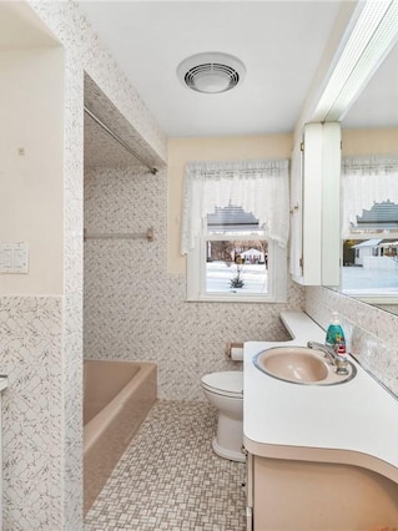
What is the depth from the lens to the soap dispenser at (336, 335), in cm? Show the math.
Opposite edges: (335, 312), (338, 353)
Physical size across the view ≈ 21.0 cm
Apparent size = √((338 − 335)² + (353 − 312)²) = 41 px
Focal length ≈ 340 px
Distance from the camera = focal length × physical size / apparent size = 340 × 21.0 / 41 = 174.1 cm
